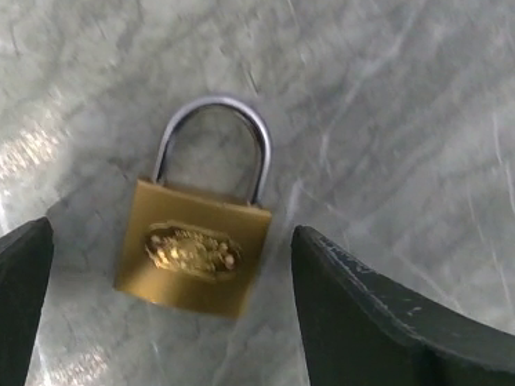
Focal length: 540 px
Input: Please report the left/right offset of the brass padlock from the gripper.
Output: Right by 0.006 metres
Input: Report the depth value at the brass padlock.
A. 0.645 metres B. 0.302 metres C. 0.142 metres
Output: C.
